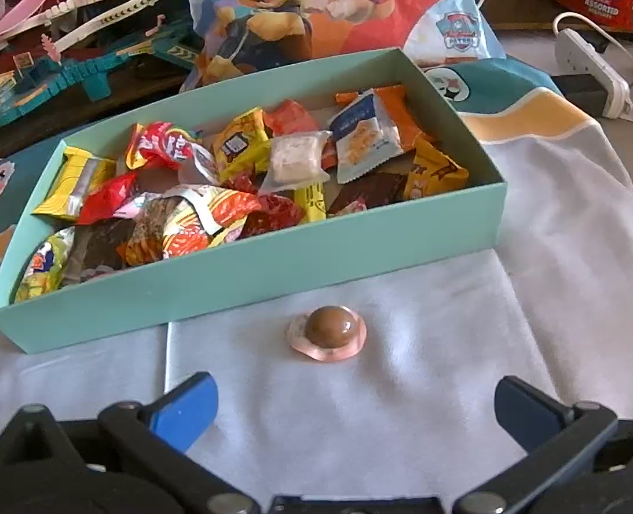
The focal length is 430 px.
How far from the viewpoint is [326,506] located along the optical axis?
5.4cm

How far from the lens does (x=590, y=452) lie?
62mm

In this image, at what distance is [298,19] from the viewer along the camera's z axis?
0.42m

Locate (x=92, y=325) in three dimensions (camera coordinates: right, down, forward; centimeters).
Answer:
(-16.3, 4.7, 27.8)

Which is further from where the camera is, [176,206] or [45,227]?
[45,227]

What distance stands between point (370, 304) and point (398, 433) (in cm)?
8.7

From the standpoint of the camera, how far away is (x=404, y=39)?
0.42 meters

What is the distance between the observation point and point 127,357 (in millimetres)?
279

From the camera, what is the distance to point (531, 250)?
0.28 metres

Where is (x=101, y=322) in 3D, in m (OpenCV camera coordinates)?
(-0.153, 0.044, 0.276)

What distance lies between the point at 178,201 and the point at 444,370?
8.03 inches

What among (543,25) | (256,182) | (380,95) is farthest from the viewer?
(543,25)

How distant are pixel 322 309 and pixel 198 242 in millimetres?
93

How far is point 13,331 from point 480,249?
1.164 feet

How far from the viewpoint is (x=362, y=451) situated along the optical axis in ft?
0.70

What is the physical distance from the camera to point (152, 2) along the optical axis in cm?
55.2

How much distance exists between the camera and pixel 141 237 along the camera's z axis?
29.7 centimetres

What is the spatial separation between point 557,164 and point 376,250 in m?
0.19

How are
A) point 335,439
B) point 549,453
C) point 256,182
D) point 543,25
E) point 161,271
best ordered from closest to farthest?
point 549,453
point 335,439
point 161,271
point 256,182
point 543,25

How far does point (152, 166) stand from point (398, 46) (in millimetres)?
286

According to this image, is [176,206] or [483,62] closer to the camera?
[176,206]

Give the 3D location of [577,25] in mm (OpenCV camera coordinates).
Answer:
(403, -377, 518)
